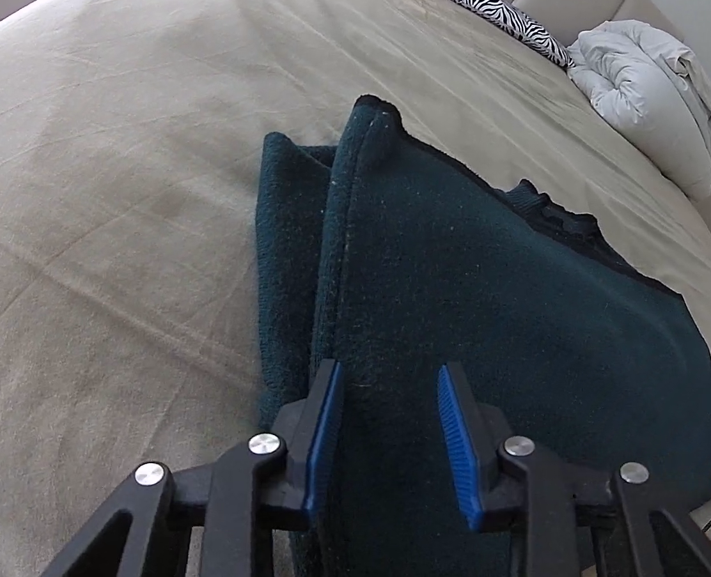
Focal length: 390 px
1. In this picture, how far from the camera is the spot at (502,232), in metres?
0.229 metres
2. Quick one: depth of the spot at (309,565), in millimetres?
99 millimetres
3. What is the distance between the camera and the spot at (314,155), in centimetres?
20.3 centimetres
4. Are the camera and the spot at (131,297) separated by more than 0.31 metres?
no
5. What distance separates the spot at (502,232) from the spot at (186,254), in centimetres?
17.9 centimetres
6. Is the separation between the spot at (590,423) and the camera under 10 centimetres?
no
